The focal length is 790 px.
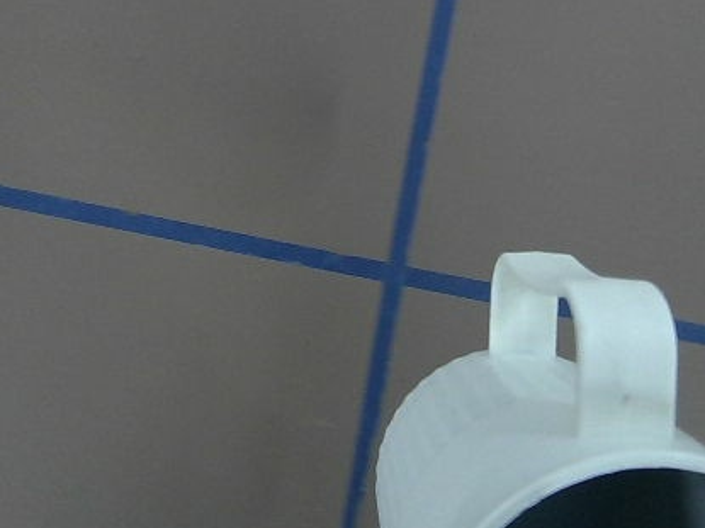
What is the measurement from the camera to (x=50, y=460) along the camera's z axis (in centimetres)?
40.3

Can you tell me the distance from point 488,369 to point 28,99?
0.279 meters

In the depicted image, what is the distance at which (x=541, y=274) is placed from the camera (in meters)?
0.194

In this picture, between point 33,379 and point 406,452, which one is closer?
point 406,452

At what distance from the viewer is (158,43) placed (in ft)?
1.244

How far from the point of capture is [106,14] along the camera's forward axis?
37.7 centimetres

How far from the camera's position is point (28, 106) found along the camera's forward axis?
1.252ft

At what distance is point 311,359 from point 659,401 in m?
0.249

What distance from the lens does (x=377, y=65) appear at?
0.382m

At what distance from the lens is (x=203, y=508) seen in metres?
0.407

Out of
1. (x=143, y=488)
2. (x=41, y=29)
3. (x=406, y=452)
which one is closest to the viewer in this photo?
(x=406, y=452)

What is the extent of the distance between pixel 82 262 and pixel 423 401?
23.4 centimetres

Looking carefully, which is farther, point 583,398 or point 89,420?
point 89,420

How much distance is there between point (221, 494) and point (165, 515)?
3.0 centimetres

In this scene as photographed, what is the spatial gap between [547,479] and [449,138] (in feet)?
0.833

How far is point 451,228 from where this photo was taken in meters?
0.392

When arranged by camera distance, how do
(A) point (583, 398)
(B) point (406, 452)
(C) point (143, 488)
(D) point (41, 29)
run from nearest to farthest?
(A) point (583, 398) < (B) point (406, 452) < (D) point (41, 29) < (C) point (143, 488)

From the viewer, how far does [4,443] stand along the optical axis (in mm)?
402

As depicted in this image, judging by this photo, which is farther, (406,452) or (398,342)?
(398,342)

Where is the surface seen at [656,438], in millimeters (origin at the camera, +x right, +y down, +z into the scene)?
(63, 36, 165)

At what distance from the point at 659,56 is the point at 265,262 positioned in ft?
0.719

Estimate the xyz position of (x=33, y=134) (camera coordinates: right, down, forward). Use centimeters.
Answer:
(-15.6, -6.3, 38.3)

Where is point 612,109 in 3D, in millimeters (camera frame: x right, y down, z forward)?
(128, -76, 386)
